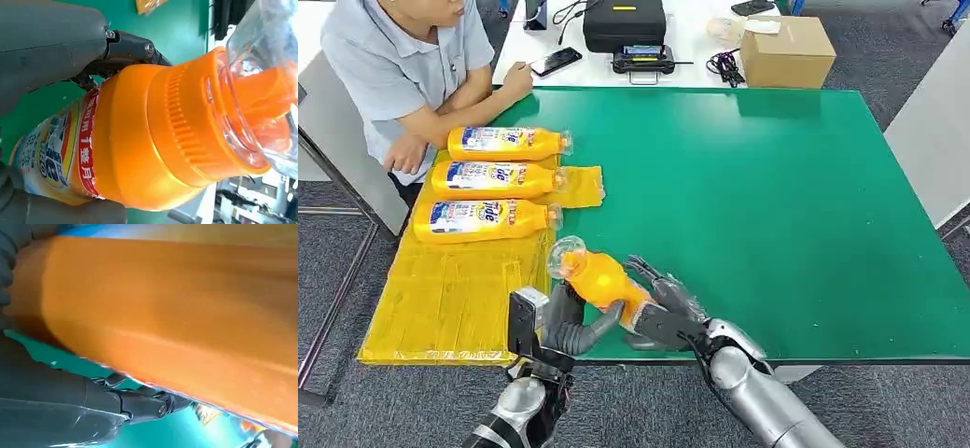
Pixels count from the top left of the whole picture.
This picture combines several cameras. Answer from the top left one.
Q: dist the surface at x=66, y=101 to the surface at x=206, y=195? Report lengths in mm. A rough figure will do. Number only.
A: 1752
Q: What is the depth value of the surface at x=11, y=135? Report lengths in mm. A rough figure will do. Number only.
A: 242
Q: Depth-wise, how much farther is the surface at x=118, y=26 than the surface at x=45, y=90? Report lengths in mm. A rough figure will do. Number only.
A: 101
